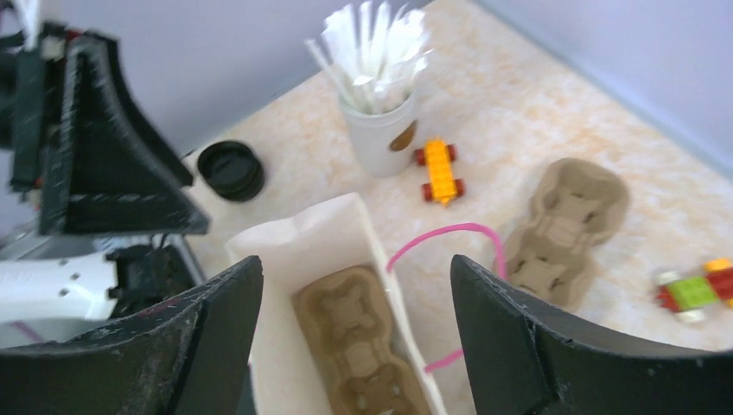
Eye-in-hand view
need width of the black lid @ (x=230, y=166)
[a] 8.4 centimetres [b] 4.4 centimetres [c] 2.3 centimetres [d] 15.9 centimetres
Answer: a
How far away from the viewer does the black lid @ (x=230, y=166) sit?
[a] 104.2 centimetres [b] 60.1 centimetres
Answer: b
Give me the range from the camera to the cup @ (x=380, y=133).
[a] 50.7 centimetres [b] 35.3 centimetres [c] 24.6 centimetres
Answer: a
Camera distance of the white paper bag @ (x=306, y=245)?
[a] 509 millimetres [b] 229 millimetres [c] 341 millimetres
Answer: c
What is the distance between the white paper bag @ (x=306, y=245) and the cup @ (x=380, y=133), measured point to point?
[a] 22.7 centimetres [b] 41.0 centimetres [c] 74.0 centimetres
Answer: a
